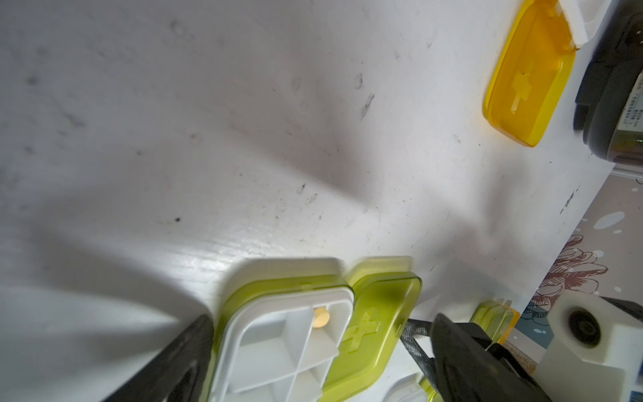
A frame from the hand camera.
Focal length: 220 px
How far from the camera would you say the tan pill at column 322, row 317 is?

11.8 cm

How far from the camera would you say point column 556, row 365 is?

16.1 cm

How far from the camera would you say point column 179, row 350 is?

7.4 cm

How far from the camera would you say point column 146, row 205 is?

6.9 cm

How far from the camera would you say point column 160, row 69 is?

6.0 cm

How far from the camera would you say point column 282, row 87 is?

7.8 cm

